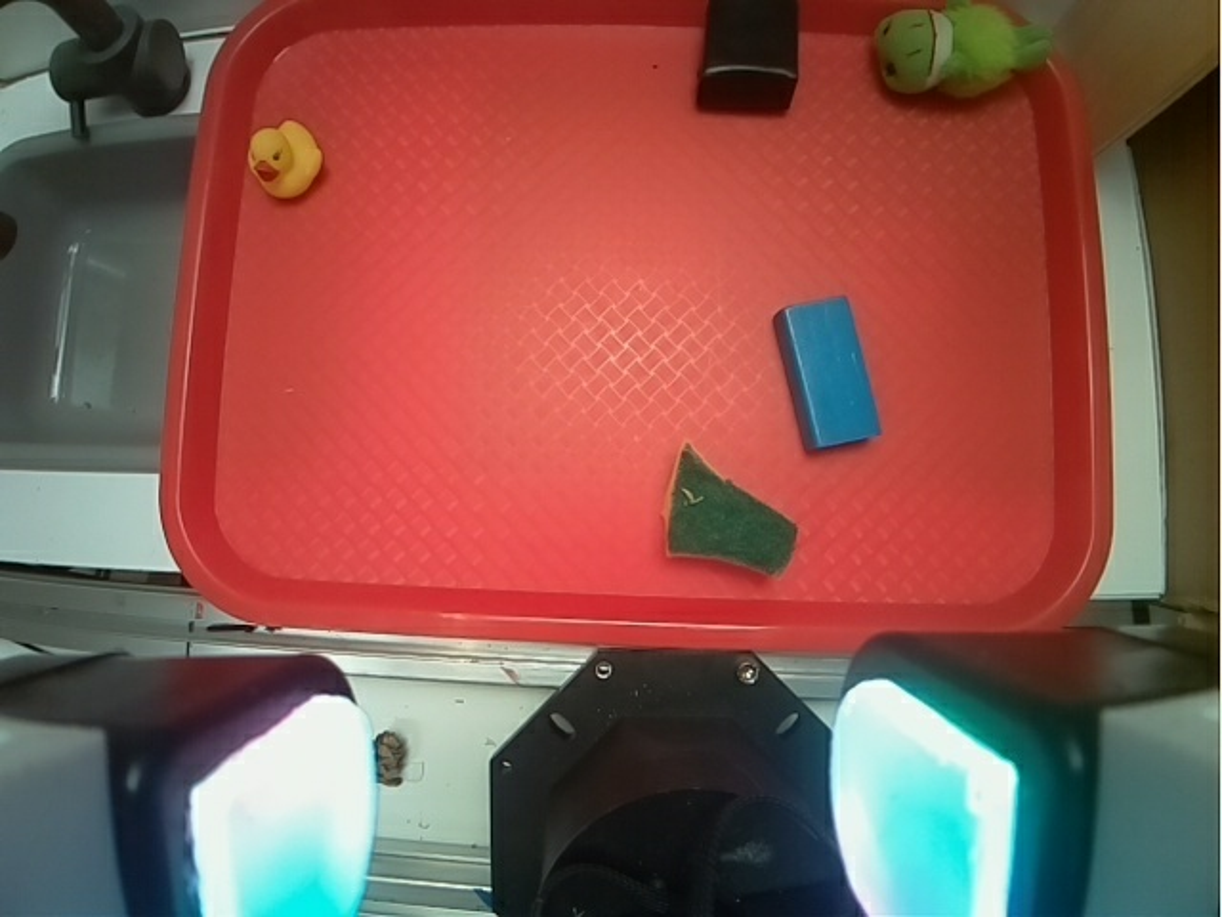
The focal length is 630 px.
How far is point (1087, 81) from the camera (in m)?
0.259
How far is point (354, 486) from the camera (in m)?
0.285
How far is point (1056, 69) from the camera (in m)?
0.266
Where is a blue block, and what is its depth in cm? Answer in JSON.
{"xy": [827, 369], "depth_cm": 26.2}
